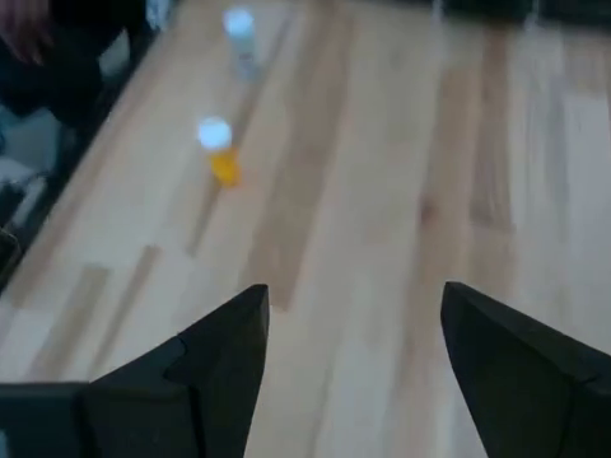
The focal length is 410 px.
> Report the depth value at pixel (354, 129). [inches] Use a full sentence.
The range from the camera to pixel (354, 129) is 16.2 inches.
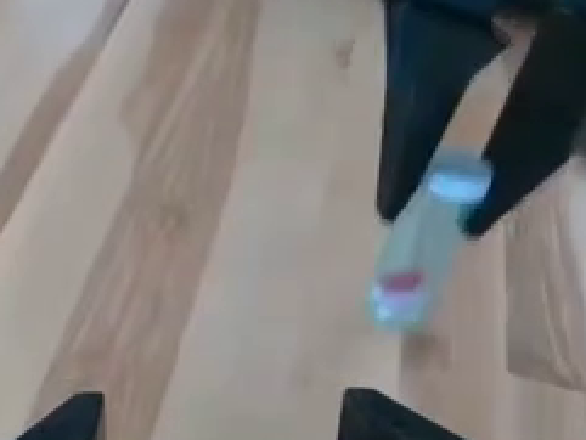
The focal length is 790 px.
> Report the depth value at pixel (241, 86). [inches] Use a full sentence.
The range from the camera to pixel (241, 86) is 17.2 inches.
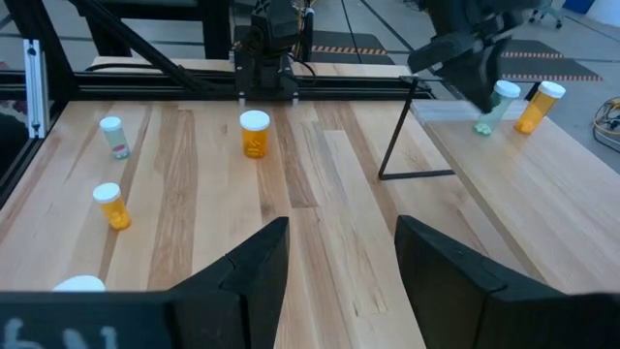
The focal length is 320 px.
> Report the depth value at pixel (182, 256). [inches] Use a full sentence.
The range from the camera to pixel (182, 256) is 14.9 inches.
